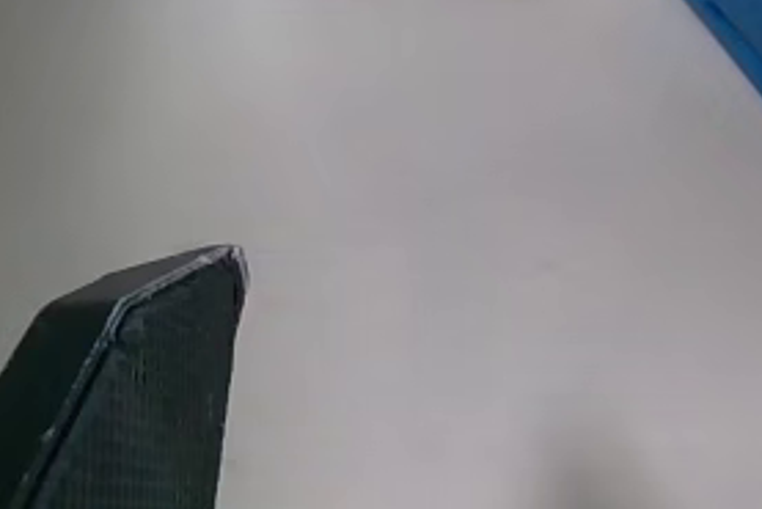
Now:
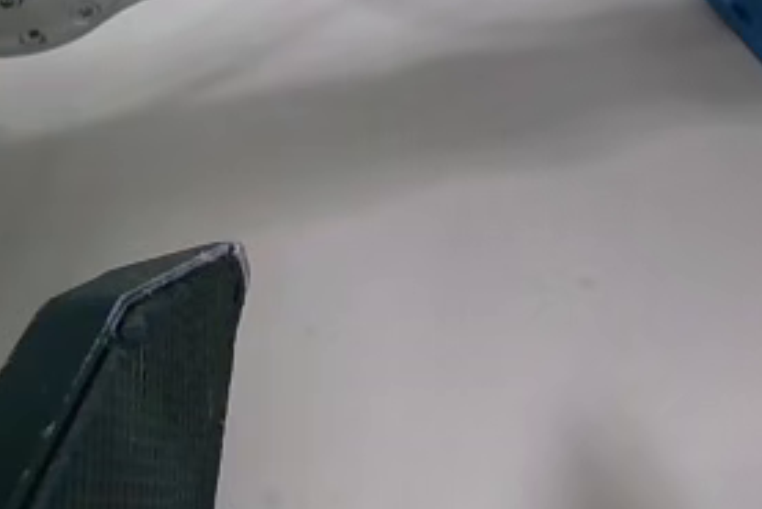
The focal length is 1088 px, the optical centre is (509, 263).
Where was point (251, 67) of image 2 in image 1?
[230, 48]
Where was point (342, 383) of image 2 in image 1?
[310, 356]
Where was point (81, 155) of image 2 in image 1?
[59, 130]
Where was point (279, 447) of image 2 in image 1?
[246, 416]
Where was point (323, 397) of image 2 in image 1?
[291, 369]
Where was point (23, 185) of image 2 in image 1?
[1, 158]
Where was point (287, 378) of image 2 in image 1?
[256, 350]
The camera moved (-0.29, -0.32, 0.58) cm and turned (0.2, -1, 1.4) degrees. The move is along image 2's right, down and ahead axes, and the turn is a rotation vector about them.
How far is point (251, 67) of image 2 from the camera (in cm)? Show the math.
Match in image 1: (230, 48)
Lens distortion: small
Without the rotation = (230, 48) rotated by (-0.2, 1, -1.4) degrees = (245, 59)
Parallax in y = 59 − 67 = -8 px, too small to triangulate
Depth by eye ≈ 30.5 cm
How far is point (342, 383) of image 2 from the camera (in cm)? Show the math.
Match in image 1: (310, 356)
Lens distortion: small
Without the rotation = (310, 356) rotated by (-0.2, 1, -1.4) degrees = (332, 364)
Parallax in y = 364 − 383 = -19 px
Pixels from centre = 364 − 263 = 101 px
Depth = (focal length × move down − pixels from centre × move ahead) / parallax = (1088 × (-0.32) − 101 × 0.58) / (-19) = (-348.16 − 58.58) / (-19) = -406.74 / (-19) = 21.4 cm
